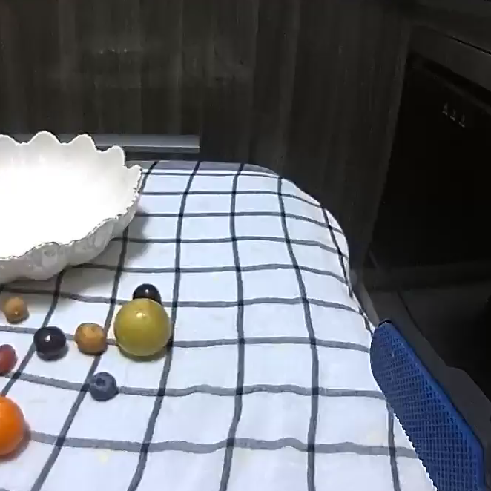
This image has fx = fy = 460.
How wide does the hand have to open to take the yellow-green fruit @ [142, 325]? Probably around 1.9 in.
